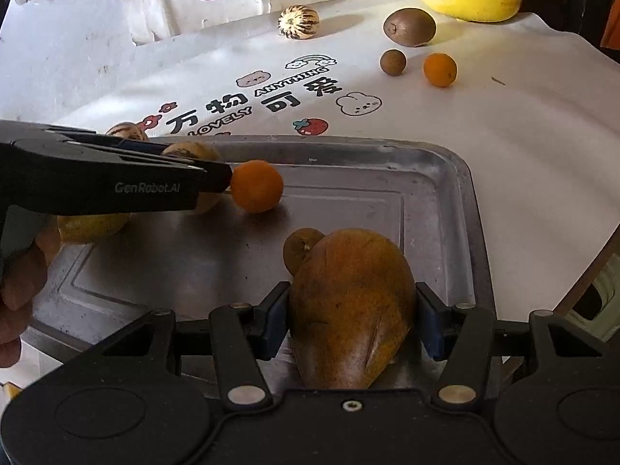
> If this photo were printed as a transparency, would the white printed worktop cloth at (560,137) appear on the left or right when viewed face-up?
right
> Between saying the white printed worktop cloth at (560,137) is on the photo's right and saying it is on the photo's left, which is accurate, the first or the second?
the first
